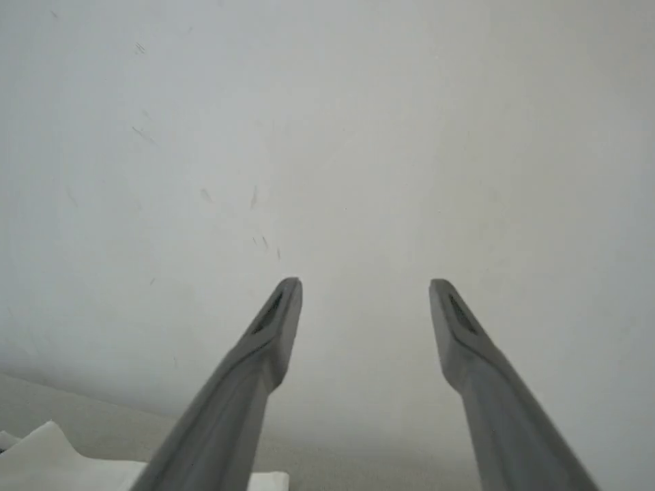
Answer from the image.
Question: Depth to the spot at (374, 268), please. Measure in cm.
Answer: about 39.1 cm

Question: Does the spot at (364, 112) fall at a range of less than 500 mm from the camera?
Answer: yes

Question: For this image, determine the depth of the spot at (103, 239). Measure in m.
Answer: about 0.481 m

